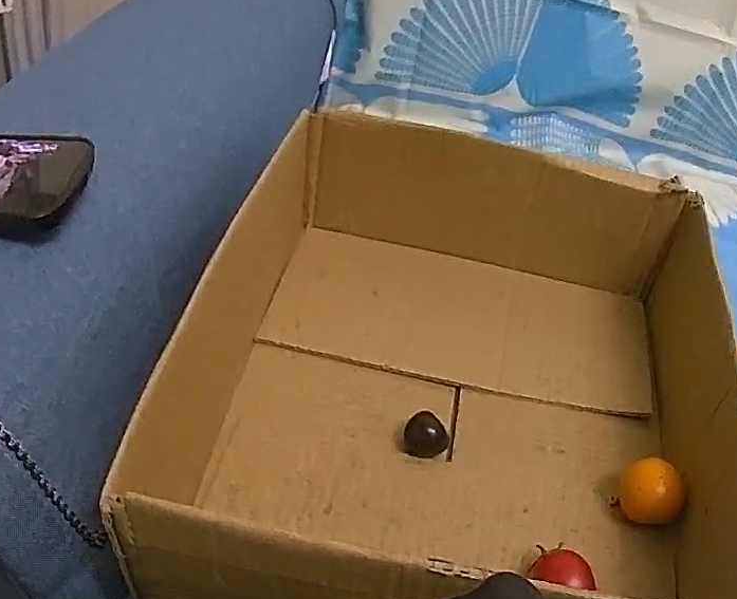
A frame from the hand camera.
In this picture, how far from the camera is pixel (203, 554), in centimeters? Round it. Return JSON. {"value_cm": 30}
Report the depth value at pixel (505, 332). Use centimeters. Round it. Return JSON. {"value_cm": 54}
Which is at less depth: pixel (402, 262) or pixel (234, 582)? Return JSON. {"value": "pixel (234, 582)"}
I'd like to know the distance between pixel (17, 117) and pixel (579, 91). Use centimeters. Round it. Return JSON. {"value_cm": 56}
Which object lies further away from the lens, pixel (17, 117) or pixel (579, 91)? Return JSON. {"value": "pixel (579, 91)"}
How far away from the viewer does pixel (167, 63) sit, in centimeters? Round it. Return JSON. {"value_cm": 54}
